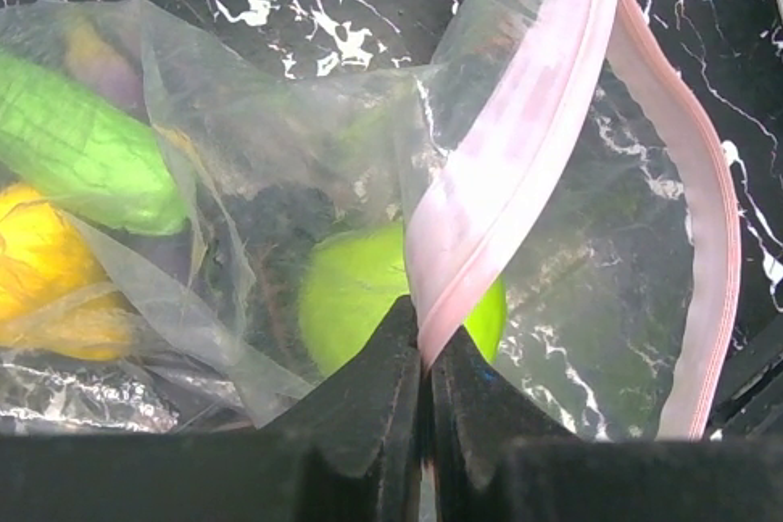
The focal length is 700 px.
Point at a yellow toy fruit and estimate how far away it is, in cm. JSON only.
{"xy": [8, 261], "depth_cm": 26.1}
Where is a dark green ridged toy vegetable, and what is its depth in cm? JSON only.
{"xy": [65, 140], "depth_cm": 26.6}
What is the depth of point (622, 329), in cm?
40.4
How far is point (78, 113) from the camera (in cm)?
27.2
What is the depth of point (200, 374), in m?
0.31
